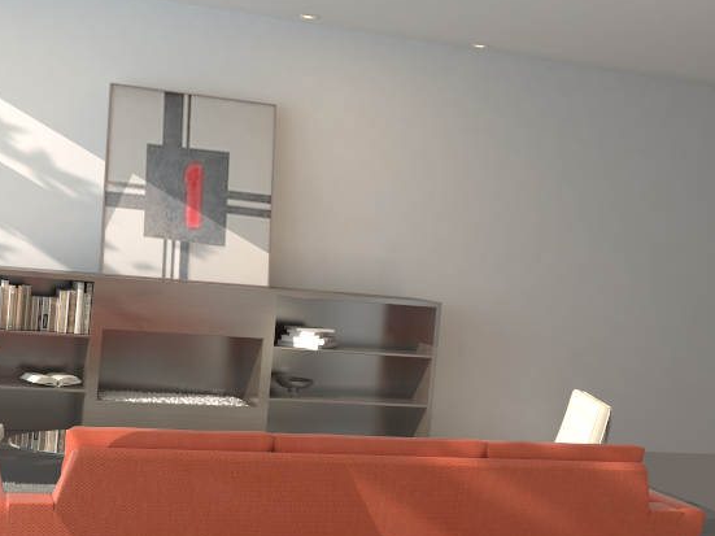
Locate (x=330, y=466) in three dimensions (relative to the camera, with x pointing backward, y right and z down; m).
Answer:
(-3.69, -0.09, 0.64)

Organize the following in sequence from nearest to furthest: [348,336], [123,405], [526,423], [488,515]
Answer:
[488,515] < [123,405] < [348,336] < [526,423]

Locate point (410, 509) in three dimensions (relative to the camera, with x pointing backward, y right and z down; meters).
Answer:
(-3.82, 0.18, 0.81)

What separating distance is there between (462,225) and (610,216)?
53.1 inches

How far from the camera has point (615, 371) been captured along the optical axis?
9.68 meters

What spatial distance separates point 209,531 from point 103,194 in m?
4.96

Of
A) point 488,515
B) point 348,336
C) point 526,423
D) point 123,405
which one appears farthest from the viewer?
point 526,423

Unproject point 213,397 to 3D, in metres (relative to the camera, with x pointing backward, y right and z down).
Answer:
(-7.83, -0.98, 0.89)

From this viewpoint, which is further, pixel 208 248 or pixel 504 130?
pixel 504 130

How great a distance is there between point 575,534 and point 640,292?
5944 mm

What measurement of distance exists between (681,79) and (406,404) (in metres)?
3.72

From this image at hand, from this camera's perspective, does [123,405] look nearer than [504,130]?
Yes

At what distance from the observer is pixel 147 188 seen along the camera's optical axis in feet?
26.3

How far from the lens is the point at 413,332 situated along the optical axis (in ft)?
28.6

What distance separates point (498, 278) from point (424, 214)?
0.82 m

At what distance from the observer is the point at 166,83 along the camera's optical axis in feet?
27.3

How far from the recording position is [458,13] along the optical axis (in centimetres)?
787

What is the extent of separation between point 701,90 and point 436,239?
108 inches

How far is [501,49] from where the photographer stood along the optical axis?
9.04 m

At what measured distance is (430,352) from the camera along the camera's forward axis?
8406mm

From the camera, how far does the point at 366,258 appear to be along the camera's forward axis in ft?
29.1

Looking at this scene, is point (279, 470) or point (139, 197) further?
point (139, 197)

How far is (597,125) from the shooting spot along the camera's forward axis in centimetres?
952
